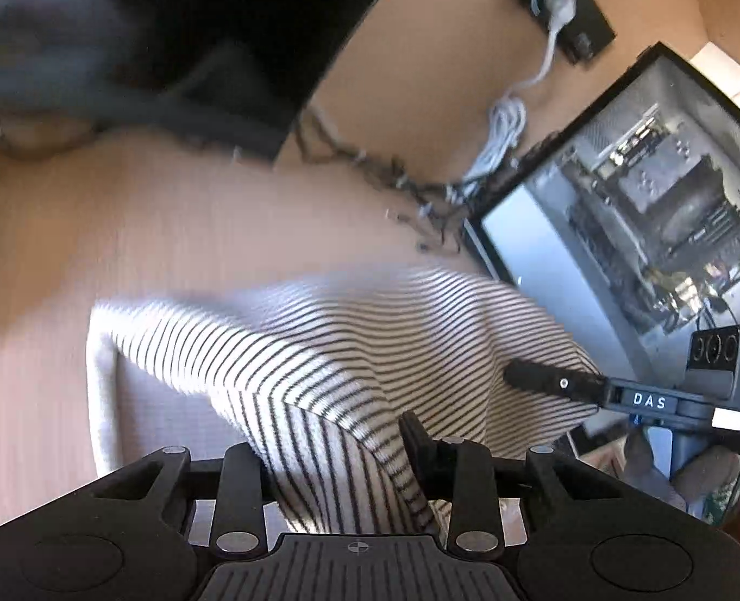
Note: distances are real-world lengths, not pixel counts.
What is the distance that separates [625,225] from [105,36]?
0.50 metres

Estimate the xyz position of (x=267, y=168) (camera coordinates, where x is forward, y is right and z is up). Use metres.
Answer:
(0.385, -0.103, 0.135)

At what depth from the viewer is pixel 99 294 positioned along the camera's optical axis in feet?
0.66

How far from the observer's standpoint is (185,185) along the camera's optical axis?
29.9 centimetres

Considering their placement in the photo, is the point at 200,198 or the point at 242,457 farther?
the point at 200,198

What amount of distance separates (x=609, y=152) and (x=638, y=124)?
5.6cm

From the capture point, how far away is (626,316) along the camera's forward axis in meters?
0.38

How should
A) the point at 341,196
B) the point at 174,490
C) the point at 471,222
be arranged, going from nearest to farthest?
the point at 174,490 < the point at 341,196 < the point at 471,222

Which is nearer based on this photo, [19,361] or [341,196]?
[19,361]

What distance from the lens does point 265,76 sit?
0.18 metres

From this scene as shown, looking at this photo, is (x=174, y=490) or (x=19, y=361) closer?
(x=174, y=490)

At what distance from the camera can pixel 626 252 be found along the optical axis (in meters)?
0.39

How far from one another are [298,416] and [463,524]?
0.05 m

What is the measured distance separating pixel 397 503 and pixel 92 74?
0.22m

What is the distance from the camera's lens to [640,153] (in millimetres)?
376

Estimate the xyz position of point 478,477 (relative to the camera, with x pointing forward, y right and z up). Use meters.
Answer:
(0.080, 0.024, -0.038)

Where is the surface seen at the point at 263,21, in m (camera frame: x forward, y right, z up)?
(0.155, -0.051, 0.136)

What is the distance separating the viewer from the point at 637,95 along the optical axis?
372mm

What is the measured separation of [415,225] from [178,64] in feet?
1.26

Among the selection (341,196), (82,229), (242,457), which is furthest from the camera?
(341,196)

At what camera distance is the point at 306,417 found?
9.4cm

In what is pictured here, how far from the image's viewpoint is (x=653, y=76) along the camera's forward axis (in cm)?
35.0

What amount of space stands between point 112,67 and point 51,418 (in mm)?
176
